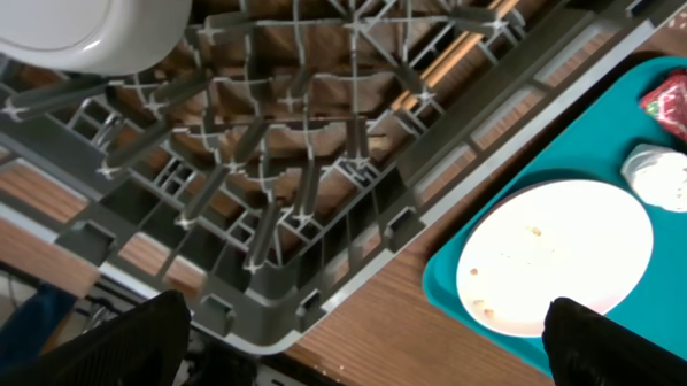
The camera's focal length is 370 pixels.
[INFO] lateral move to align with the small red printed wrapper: right: 24.4 centimeters
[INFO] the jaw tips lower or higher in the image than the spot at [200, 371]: higher
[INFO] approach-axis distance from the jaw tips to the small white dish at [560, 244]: 22.9 centimeters
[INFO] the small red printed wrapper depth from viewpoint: 29.7 centimeters
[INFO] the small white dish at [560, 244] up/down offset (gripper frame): down: 14.4 centimeters
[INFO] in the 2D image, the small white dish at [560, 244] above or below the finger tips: above
